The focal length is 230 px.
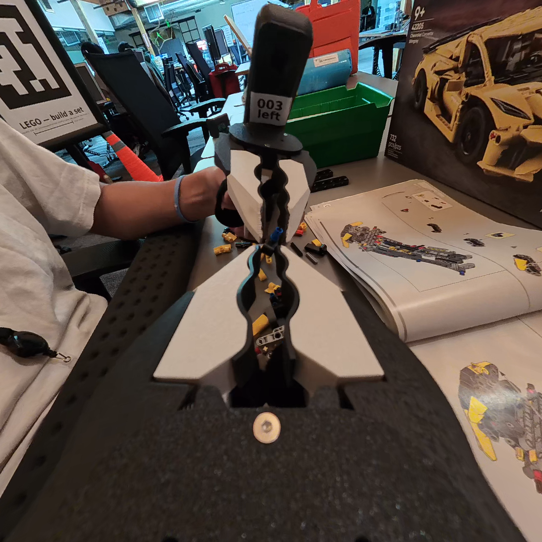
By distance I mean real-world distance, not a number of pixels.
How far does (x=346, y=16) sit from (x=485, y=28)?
1.128 m

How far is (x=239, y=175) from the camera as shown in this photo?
171mm

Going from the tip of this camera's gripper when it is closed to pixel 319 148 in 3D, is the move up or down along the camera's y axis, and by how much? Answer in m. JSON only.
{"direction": "up", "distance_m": 0.233}

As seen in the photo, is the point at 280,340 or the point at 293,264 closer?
the point at 293,264

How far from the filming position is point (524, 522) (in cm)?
12.6

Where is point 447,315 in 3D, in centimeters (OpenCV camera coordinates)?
(14.7, 3.7, 18.9)

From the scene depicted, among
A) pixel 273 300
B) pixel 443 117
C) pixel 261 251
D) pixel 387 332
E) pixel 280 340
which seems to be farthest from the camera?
pixel 443 117

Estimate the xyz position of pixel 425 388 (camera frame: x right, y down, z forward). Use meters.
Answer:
(0.041, 0.031, 0.061)

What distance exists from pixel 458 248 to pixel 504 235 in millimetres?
56

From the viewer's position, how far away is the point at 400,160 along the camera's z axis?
0.437 meters

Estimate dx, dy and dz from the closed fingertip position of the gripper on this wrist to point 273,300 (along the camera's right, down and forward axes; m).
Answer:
(0.003, 0.046, 0.086)

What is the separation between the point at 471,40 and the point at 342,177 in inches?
8.54

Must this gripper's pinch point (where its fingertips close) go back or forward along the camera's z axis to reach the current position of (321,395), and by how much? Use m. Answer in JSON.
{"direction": "back", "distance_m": 0.094}

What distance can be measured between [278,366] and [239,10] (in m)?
6.717

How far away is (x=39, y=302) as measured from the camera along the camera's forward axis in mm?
259

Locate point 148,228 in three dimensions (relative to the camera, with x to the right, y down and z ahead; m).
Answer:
(-0.199, -0.069, 0.370)

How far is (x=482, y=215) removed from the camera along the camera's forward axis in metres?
0.304

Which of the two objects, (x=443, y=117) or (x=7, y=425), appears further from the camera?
(x=443, y=117)

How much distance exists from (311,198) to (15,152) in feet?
1.355

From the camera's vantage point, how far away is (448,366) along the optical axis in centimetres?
18.4

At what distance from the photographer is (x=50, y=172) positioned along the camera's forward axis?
0.305 metres

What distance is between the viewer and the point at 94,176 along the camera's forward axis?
1.134 ft

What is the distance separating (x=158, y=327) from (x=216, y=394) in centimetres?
3.4

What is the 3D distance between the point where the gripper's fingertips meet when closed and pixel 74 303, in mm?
316

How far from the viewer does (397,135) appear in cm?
42.4

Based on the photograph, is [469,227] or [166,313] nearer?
[166,313]

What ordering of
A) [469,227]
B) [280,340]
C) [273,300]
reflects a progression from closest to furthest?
[280,340]
[273,300]
[469,227]
